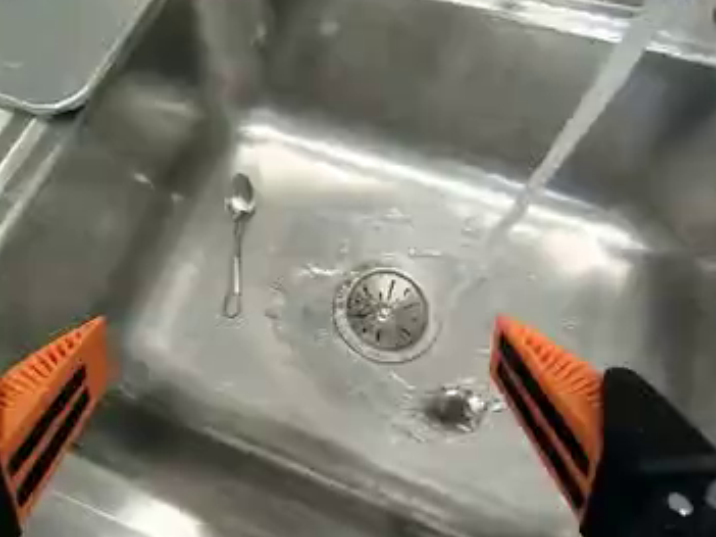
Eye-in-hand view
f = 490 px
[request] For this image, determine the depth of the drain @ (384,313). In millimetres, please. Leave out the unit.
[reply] 519
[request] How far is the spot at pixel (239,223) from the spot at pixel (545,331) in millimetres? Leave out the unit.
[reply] 332
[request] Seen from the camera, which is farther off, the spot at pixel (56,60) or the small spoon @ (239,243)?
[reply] small spoon @ (239,243)
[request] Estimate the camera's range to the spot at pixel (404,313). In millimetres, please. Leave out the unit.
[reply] 520
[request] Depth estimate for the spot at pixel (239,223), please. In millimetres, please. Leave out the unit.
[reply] 530
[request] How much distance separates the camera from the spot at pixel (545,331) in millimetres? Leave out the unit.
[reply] 515
